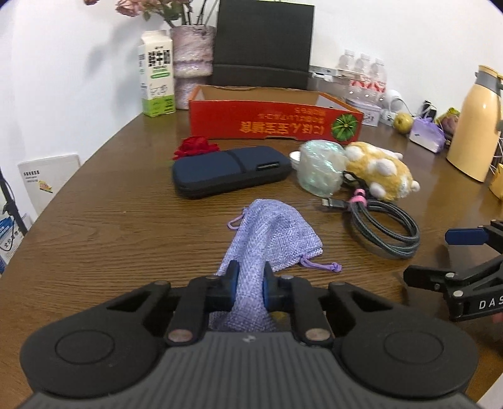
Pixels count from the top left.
<question>Report the depth value at the milk carton.
A: 49 centimetres
B: 29 centimetres</question>
<answer>A</answer>
<question>Between the dark blue case and the purple pouch, which is at greater depth?
A: the dark blue case
B: the purple pouch</question>
<answer>A</answer>
<question>From the camera's point of view, which is nearer: the vase or the brown table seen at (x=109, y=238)?
A: the brown table
B: the vase</question>
<answer>A</answer>
<question>Ranking the black paper bag and the red cardboard box by distance from the camera, which comes out farther?
A: the black paper bag
B: the red cardboard box</question>
<answer>A</answer>
<question>Measure longest side of the dark blue case.
A: 14 centimetres
B: 24 centimetres
C: 8 centimetres
D: 42 centimetres</question>
<answer>A</answer>
